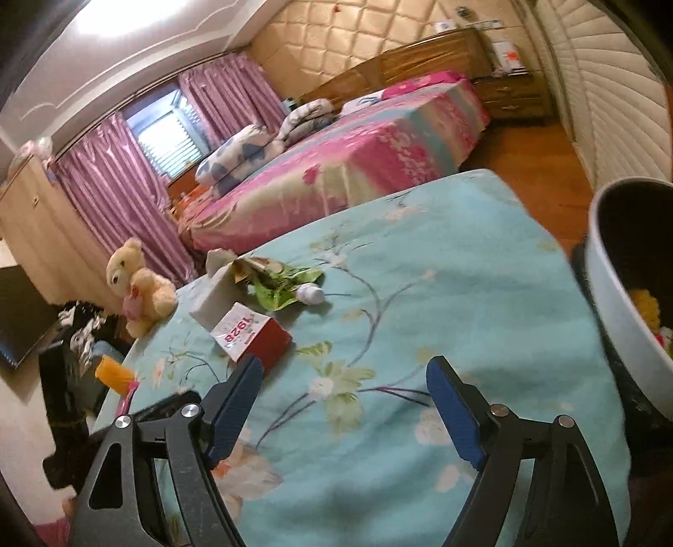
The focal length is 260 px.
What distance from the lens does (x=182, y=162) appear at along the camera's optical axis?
2316mm

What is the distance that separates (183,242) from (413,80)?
2.39 m

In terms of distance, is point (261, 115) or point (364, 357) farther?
point (261, 115)

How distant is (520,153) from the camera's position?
1047mm

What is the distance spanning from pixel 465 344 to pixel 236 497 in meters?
0.18

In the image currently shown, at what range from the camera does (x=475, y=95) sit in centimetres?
128.8

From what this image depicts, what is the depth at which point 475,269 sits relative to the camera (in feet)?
0.54

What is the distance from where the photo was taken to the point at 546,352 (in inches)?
3.96

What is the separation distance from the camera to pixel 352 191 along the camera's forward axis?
1.953 ft

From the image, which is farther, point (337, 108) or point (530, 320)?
point (337, 108)

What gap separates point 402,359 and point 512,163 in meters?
1.41

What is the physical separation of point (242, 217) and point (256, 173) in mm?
484

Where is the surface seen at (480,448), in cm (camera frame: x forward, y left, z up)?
(6.0, -4.2, -4.9)

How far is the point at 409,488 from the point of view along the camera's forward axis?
0.300ft

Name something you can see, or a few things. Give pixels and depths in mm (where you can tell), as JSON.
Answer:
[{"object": "pink bed", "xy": [337, 168], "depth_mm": 594}, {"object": "white-rimmed bin", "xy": [610, 294]}, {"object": "white block", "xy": [210, 301], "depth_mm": 262}, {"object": "green wrapper", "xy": [285, 281], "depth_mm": 245}, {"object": "carton", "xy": [250, 336], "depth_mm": 191}]

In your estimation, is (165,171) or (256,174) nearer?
(256,174)

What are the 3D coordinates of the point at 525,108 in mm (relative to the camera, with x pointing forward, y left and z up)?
(1160, -1305, 1297)

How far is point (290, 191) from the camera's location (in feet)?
2.33
